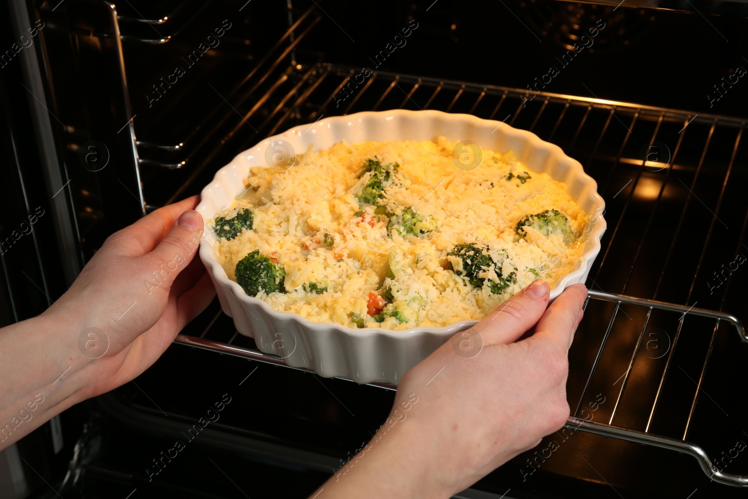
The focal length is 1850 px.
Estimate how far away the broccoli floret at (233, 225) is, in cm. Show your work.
Edges: (214, 231), (253, 213)
Physical size ≈ 2.7 cm
Size in the image = √((253 - 214)² + (231 - 213)²) = 43 px
Depth = focal length × physical size / size in the image = 1850 × 2.7 / 43 = 116.2 cm
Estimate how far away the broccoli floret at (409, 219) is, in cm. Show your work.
Edges: (387, 224), (437, 225)
Physical size ≈ 3.1 cm
Size in the image = √((437 - 387)² + (225 - 224)²) = 50 px
Depth = focal length × physical size / size in the image = 1850 × 3.1 / 50 = 114.7 cm
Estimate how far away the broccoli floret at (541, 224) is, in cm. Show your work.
Edges: (517, 223), (574, 236)
Physical size ≈ 3.6 cm
Size in the image = √((574 - 517)² + (236 - 223)²) = 58 px
Depth = focal length × physical size / size in the image = 1850 × 3.6 / 58 = 114.8 cm
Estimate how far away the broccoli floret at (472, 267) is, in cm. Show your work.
Edges: (456, 244), (485, 280)
Physical size ≈ 2.7 cm
Size in the image = √((485 - 456)² + (280 - 244)²) = 46 px
Depth = focal length × physical size / size in the image = 1850 × 2.7 / 46 = 108.6 cm
